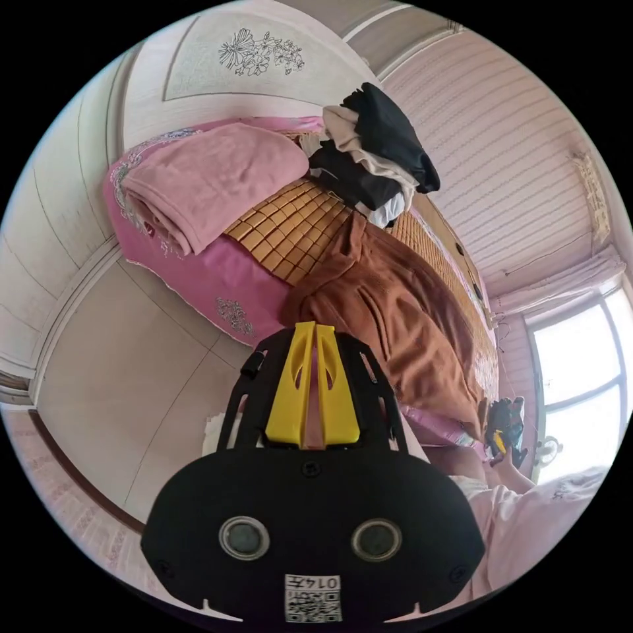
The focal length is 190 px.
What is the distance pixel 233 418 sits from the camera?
2.56 inches

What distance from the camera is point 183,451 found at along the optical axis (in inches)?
18.59

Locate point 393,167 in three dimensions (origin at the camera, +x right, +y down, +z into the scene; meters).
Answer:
(0.175, -0.362, 0.322)

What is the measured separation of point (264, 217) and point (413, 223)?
0.812m

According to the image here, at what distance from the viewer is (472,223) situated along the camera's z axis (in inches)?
57.52

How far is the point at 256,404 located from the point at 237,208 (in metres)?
0.313

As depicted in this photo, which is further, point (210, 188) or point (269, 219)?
point (269, 219)

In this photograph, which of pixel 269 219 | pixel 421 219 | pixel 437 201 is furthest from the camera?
pixel 437 201

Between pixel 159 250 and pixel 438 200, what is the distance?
2.341 metres

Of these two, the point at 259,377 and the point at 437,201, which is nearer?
the point at 259,377

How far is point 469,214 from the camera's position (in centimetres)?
140.8

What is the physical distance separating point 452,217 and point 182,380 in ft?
8.613

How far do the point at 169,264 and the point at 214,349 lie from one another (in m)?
0.407

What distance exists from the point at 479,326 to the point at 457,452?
88.4cm

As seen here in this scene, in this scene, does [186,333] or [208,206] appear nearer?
[208,206]

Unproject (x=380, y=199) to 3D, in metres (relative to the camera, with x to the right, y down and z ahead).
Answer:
(0.150, -0.296, 0.374)

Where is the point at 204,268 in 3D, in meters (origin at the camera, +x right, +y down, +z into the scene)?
(-0.201, -0.097, 0.284)

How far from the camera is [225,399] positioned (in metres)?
0.623

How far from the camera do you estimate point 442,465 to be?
56.3cm

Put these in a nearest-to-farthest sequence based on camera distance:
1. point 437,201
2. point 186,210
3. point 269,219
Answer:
point 186,210 → point 269,219 → point 437,201

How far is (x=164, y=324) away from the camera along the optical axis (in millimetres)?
575

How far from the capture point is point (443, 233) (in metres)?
1.187

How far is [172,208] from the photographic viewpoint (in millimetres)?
187
